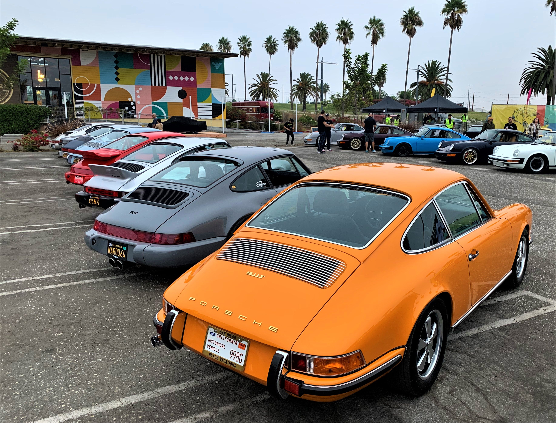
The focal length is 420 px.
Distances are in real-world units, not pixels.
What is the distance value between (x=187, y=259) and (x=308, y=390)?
2628 millimetres

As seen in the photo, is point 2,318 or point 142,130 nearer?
point 2,318

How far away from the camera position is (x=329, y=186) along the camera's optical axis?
3.57 meters

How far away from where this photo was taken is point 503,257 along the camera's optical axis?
13.0ft

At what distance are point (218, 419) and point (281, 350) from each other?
31.3 inches

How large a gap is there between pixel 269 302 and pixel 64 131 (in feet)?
77.0

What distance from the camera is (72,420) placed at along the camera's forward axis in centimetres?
267

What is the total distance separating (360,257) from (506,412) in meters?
1.36

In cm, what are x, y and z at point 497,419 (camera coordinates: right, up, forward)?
(137, -130, 263)

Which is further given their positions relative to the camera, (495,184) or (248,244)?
(495,184)

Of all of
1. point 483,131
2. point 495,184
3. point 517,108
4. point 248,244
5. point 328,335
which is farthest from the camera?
point 517,108

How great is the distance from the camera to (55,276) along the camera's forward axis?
17.1 feet

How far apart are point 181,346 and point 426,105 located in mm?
28842

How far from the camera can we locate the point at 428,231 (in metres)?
3.07

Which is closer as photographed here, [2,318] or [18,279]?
[2,318]

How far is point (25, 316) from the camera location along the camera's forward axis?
416 cm

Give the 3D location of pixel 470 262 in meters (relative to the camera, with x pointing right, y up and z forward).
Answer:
(1.50, -0.40, 3.29)

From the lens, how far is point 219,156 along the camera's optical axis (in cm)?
573

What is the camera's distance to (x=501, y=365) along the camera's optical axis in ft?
10.6

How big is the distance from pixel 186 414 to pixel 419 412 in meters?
1.50

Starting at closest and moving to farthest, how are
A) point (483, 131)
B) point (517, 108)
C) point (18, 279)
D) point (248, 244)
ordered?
1. point (248, 244)
2. point (18, 279)
3. point (483, 131)
4. point (517, 108)

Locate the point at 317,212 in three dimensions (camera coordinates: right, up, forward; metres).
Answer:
(0.31, 0.00, 3.37)

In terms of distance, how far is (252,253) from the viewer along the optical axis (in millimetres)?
3053
